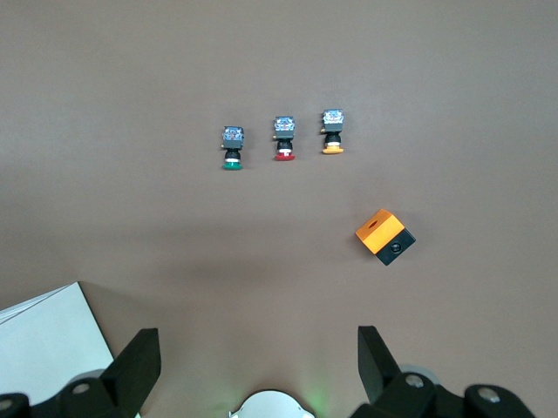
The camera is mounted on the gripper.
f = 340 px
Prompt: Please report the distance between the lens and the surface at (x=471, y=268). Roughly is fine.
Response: 68 cm

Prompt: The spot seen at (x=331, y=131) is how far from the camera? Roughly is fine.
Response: 63 cm

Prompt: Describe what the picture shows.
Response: A plain grey-brown surface holds a row of three small parts with differently coloured ends and an orange and black block, with dark gripper fingers and white objects at the bottom edge.

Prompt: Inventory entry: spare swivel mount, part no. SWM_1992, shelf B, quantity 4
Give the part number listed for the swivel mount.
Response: SWM_1992

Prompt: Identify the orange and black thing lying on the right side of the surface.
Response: A small block-like object

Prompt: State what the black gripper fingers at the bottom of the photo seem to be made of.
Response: Black plastic or metal

